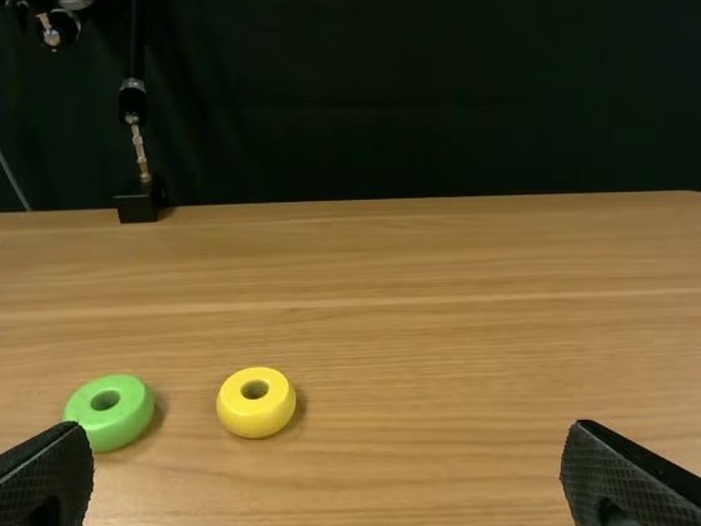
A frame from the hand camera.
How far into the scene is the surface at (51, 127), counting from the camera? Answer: 665 millimeters
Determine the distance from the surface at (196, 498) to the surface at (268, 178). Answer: 538 millimeters
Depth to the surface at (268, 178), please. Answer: 732 millimeters
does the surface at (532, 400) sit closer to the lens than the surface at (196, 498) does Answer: no
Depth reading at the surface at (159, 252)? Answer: 510 millimeters
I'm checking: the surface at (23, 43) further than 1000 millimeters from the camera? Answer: no
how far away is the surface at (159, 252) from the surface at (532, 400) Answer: 384 millimeters
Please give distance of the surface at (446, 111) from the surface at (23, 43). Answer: 567 millimeters
